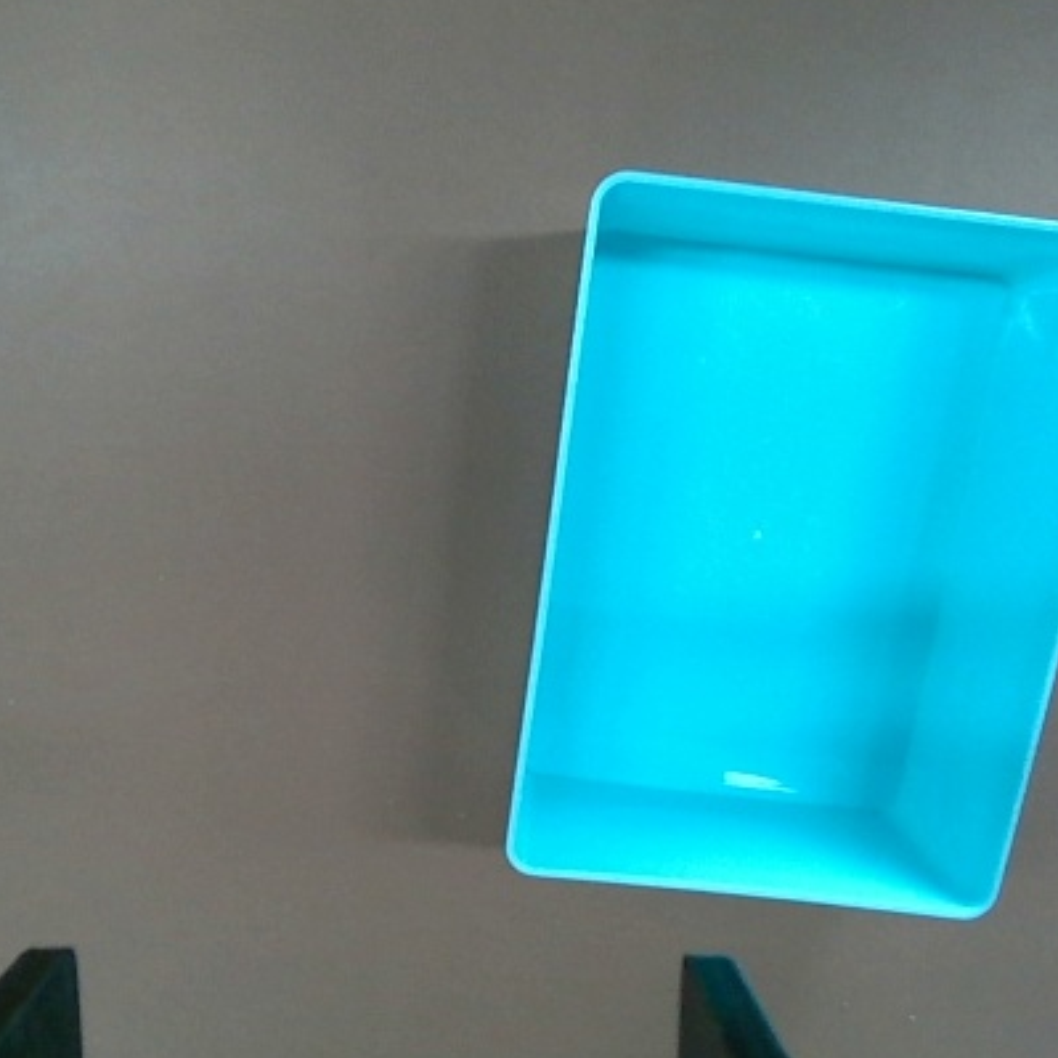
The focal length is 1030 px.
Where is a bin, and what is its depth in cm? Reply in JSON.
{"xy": [810, 576], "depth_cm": 55.9}
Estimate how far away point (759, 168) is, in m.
0.51
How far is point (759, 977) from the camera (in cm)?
61.4
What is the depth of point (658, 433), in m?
0.54
